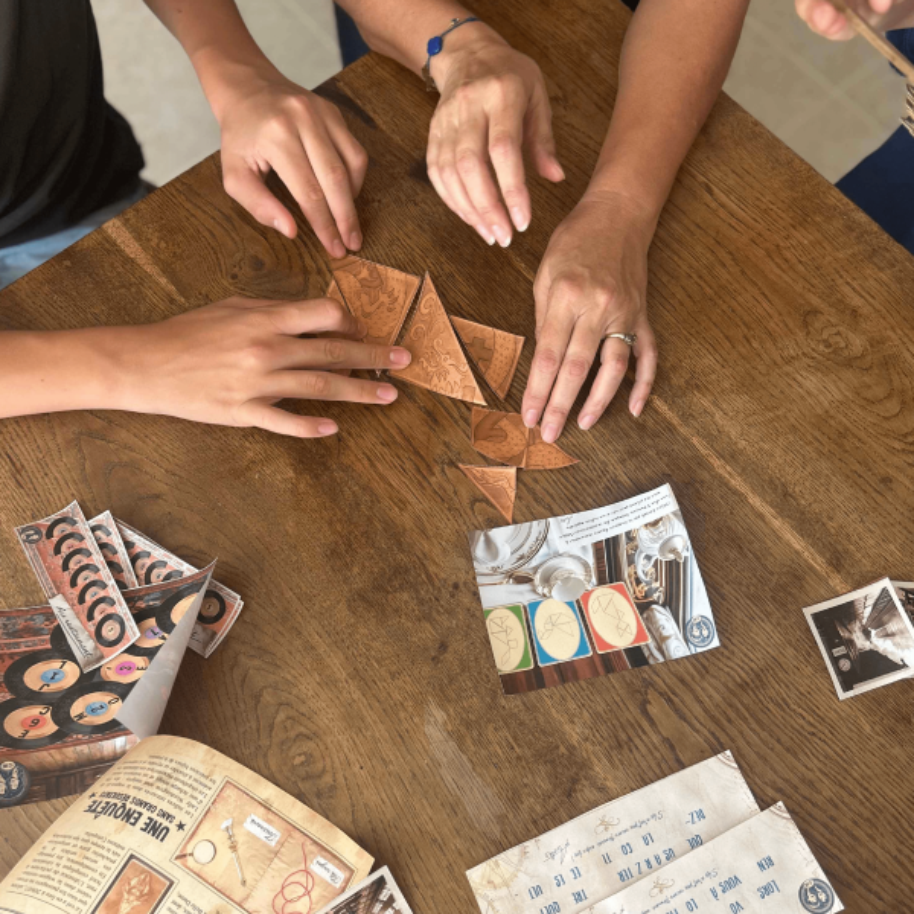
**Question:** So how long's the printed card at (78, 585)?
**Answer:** about 9.6 centimetres

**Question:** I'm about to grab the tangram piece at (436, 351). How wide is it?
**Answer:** about 5.0 centimetres

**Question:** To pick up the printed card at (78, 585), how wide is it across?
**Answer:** about 4.2 centimetres

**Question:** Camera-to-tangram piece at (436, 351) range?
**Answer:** about 75.0 centimetres

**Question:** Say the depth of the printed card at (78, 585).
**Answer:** about 69.3 centimetres

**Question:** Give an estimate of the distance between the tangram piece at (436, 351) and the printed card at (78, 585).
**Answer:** about 27.6 centimetres

